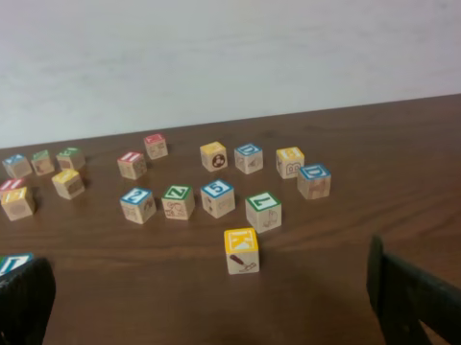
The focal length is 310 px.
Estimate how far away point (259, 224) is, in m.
0.339
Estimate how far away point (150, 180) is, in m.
0.466
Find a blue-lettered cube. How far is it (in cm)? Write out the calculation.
Position in the image: (218, 191)
Opposite edges: (203, 205), (234, 190)
Size in the image = sqrt((234 - 203)^2 + (205 - 190)^2) = 34 px
True size: about 4.2 cm
Depth = focal length * true size / size in the image = 310 * 4.2 / 34 = 38.3 cm
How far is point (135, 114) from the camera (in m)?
0.612
